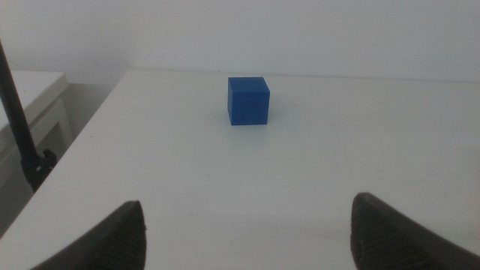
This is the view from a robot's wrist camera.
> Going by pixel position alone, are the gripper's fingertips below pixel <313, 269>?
No.
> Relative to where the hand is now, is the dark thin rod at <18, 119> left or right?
Left.
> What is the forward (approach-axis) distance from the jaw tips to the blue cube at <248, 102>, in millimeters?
338 mm.
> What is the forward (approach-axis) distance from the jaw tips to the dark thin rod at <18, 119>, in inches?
12.3 in.
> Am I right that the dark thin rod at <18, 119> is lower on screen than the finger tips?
No.
